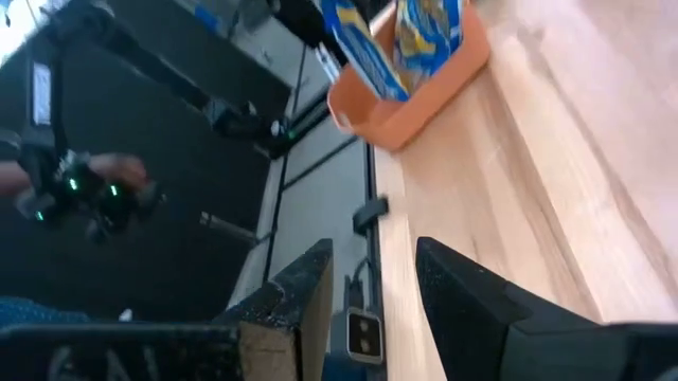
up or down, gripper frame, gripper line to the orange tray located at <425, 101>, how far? 17 mm up
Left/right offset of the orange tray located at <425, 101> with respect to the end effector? 89 mm to the right
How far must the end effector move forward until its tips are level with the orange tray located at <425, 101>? 314 mm
